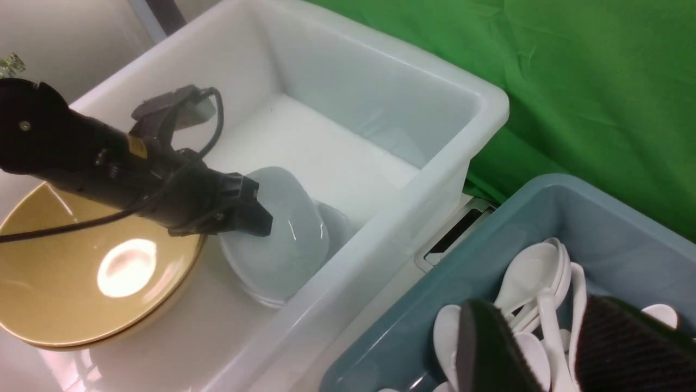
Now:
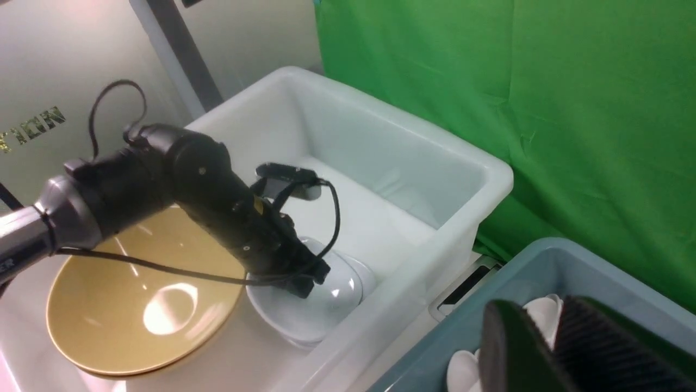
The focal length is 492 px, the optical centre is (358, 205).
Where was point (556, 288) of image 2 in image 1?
[556, 230]
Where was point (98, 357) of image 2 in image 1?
[44, 324]
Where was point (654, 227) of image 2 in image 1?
[674, 156]
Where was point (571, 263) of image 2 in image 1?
[574, 202]
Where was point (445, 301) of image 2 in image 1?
[432, 250]
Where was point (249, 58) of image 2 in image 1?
out of view
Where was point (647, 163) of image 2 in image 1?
[671, 78]
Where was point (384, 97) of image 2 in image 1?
[360, 18]
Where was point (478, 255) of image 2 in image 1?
[469, 197]
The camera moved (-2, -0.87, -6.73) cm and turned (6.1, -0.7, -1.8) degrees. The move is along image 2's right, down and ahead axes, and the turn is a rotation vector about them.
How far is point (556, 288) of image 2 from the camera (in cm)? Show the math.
In image 1: (556, 230)
Lens distortion: small
With the camera's turn undone = (556, 230) rotated by (-6.1, 0.7, 1.8) degrees = (564, 290)
Disparity in x = 564 - 556 = 8 px, too small to triangulate
Depth by eye ≈ 53.2 cm
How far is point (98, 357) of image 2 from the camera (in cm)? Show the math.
In image 1: (44, 324)
Lens distortion: small
With the camera's turn undone = (44, 324) rotated by (-6.1, 0.7, 1.8) degrees = (38, 370)
Disparity in x = 38 - 98 = -60 px
Pixels from centre = 38 - 358 = -320 px
Depth = (focal length * move right - pixels from centre * move ahead) / disparity = (492 * (-2) - (-320) * (-6.73)) / (-60) = (-984 - 2153.6) / (-60) = -3137.6 / (-60) = 52.3 cm
